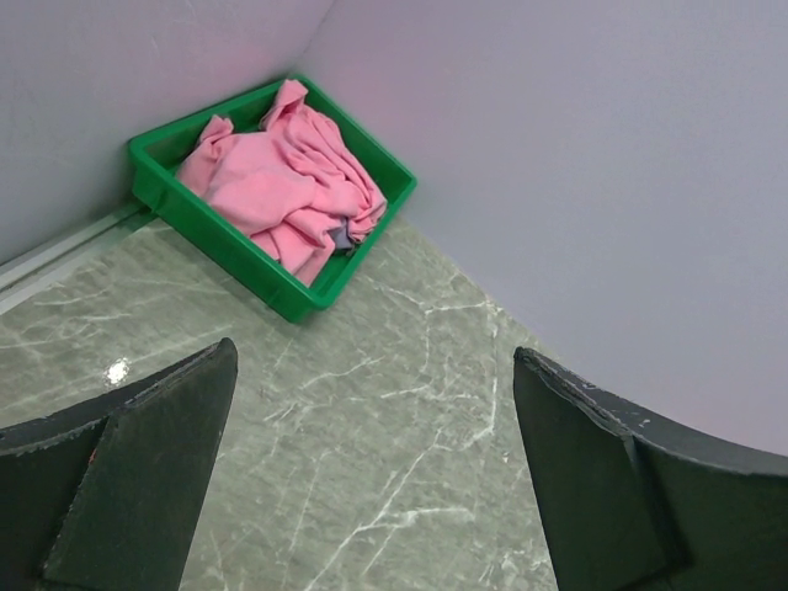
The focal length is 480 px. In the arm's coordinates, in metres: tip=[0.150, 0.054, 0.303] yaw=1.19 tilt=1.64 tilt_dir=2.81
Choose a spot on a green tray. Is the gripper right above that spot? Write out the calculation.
Green tray: at (269, 283)
Going straight down, the gripper lands at: (118, 567)
Error right in the picture ≈ 0.036 m
Error up in the picture ≈ 0.266 m
Picture right, in the arm's axes = (cos(yaw), sin(yaw)) = (cos(1.19), sin(1.19)) = (0.372, 0.928)
Picture up, in the arm's axes = (-sin(yaw), cos(yaw)) = (-0.928, 0.372)
Move = error right × picture right + error up × picture up = 0.036 × (0.372, 0.928) + 0.266 × (-0.928, 0.372) = (-0.233, 0.132) m
New position = tip + move = (0.150, 0.054) + (-0.233, 0.132) = (-0.083, 0.186) m
Length of the move = √((-0.233)² + 0.132²) = 0.268 m
Lined up (within 0.02 m)? 0.268 ≥ 0.02, so no
